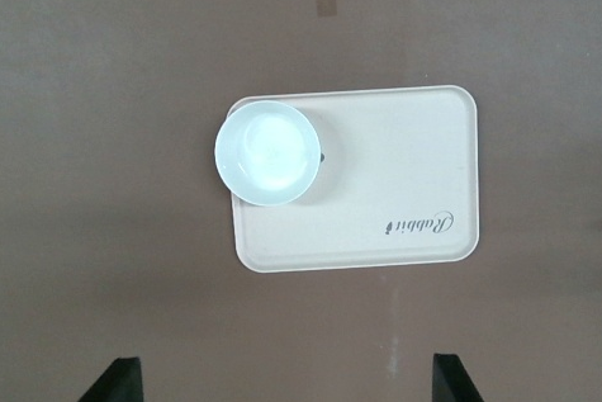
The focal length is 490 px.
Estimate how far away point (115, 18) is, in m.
0.586
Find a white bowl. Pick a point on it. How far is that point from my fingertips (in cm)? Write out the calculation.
Where the fingertips would meet: at (289, 365), depth ≈ 16.4 cm
White bowl: at (268, 142), depth ≈ 58.9 cm
Forward = object depth − fingertip depth = 58.9 − 16.4 = 42.5 cm
Right of the fingertips ≈ -5.3 cm
Down from the fingertips ≈ -10.6 cm
Total distance = √(forward² + right² + down²) = √(42.5² + (-5.3)² + (-10.6)²) = 44.1 cm
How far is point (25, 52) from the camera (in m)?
0.590
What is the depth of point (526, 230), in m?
0.623
